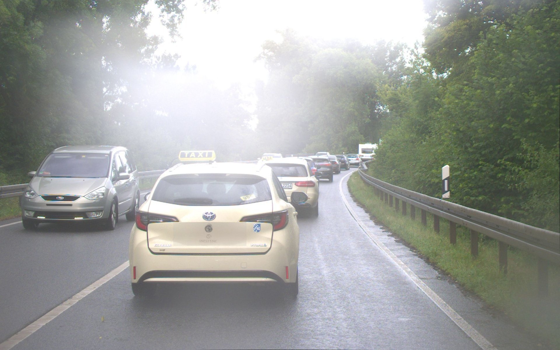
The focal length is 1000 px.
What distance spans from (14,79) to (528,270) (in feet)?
91.2

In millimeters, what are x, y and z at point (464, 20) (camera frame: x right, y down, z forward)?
(5668, -4563, 30408)

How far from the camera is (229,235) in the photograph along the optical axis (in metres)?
9.51

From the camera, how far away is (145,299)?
997 cm

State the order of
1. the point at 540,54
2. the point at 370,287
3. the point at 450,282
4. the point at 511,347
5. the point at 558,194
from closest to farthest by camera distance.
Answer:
the point at 511,347, the point at 370,287, the point at 450,282, the point at 558,194, the point at 540,54

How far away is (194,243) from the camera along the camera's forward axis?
31.3ft

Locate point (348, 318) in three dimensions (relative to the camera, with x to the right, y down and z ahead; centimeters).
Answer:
(67, 139, 949)

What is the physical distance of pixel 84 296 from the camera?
10.7m

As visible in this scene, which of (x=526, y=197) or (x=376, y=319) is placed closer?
(x=376, y=319)

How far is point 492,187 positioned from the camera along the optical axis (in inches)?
742

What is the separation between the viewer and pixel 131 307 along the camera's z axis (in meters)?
9.83

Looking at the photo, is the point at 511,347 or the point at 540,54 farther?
the point at 540,54

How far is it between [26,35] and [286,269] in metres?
24.1

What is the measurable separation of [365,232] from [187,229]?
1086cm

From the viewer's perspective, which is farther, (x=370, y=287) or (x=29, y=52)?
(x=29, y=52)

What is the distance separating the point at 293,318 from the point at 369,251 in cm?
669

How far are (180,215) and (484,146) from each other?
406 inches

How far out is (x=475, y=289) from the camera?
11.2 meters

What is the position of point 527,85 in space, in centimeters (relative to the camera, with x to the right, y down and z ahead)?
(455, -155, 1824)

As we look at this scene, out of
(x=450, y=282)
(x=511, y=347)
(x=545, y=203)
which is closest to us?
(x=511, y=347)

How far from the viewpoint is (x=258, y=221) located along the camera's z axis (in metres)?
9.52

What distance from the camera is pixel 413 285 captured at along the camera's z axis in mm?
11888

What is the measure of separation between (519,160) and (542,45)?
2.13 meters
